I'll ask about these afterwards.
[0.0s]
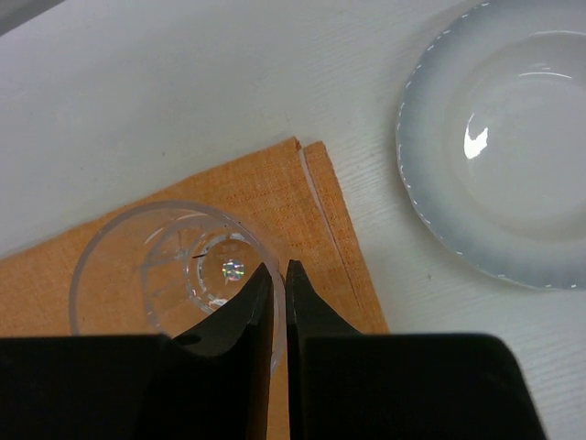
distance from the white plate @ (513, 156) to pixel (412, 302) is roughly 121mm
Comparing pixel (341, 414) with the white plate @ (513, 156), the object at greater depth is the white plate @ (513, 156).
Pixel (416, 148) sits 234mm from the camera.
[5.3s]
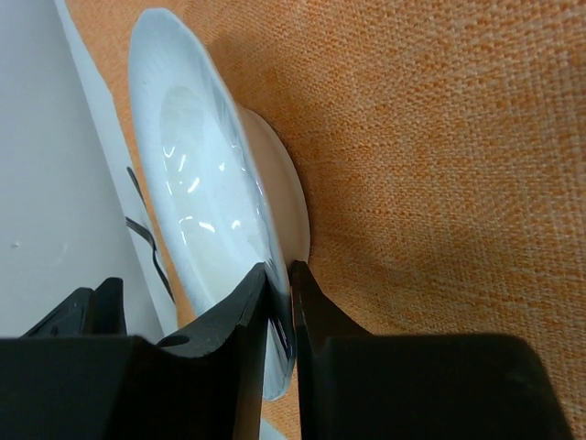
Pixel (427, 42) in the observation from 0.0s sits 257mm from the camera.
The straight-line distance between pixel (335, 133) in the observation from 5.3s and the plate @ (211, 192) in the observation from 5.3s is 104mm.
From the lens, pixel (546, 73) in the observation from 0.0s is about 242mm away.
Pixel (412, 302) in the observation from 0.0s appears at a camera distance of 253mm.
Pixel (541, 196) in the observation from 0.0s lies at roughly 241mm from the camera.
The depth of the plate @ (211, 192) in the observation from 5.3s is 211mm.
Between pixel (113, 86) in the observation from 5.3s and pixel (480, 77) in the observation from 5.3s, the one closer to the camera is pixel (480, 77) in the observation from 5.3s.
